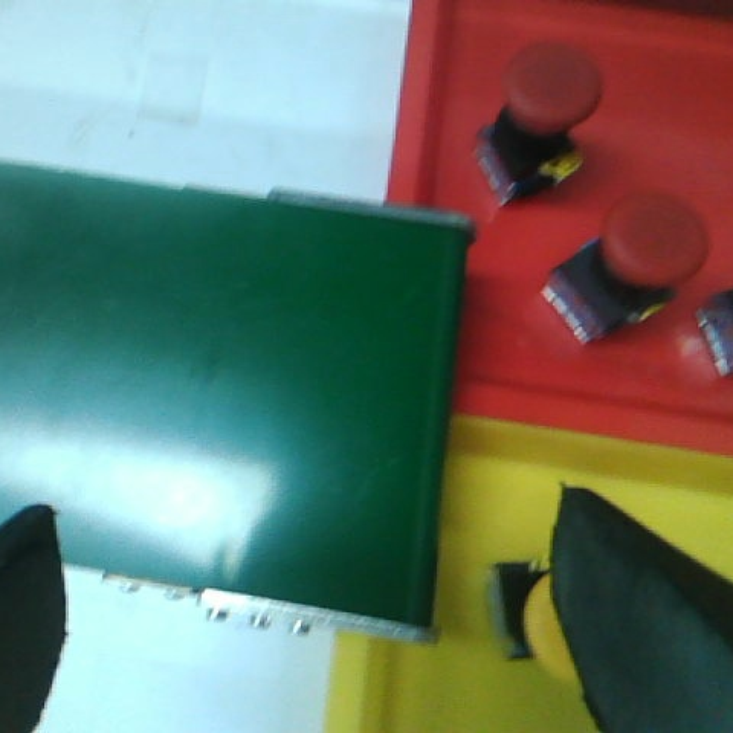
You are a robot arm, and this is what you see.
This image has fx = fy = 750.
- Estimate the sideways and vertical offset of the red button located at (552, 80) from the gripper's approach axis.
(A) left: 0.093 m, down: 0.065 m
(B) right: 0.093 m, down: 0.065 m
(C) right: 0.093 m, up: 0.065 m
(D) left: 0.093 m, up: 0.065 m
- C
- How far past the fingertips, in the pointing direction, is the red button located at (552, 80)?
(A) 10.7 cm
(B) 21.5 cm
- B
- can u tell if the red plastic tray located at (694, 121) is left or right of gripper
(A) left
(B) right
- B
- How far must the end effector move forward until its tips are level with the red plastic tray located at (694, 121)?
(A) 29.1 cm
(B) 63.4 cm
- A
